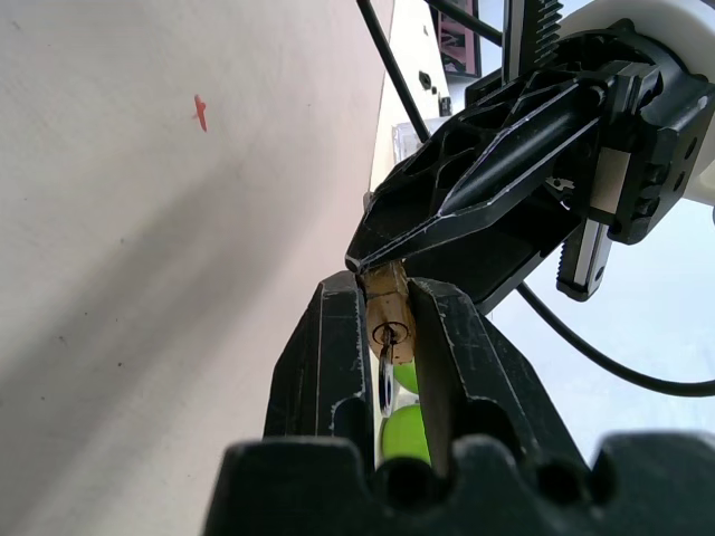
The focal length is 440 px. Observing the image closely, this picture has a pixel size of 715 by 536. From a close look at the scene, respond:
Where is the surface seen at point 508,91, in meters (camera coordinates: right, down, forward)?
(0.040, -0.045, 0.112)

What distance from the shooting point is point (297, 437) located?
0.064 metres

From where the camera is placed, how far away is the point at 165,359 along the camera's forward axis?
16.6cm

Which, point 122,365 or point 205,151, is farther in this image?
point 205,151

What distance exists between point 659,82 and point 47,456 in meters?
0.189

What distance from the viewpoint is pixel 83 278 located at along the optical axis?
0.133 metres

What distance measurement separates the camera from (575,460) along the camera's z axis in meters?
0.063

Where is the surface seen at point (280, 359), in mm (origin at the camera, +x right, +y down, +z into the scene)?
(-12, 15, 73)

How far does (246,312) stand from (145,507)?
9.1 cm

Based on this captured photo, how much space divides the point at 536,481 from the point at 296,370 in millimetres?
37

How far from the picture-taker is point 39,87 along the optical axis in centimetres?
11.9

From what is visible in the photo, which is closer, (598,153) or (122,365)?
(598,153)

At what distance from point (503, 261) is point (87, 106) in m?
0.135

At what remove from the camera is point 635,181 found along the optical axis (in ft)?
0.367

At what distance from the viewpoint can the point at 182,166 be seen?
0.573 feet

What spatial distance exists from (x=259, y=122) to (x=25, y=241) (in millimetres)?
137

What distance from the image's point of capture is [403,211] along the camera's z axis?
0.328 feet

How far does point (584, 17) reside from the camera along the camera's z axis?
13.1cm

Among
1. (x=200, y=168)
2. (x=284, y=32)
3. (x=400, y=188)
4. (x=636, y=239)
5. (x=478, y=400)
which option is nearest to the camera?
(x=478, y=400)

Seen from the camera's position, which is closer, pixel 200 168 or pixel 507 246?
pixel 507 246

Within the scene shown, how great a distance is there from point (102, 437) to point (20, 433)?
0.085ft

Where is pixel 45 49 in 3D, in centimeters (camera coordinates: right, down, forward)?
(-8.5, -6.0, 12.0)

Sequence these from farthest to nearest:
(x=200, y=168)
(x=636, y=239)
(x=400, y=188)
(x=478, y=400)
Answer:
(x=200, y=168), (x=636, y=239), (x=400, y=188), (x=478, y=400)
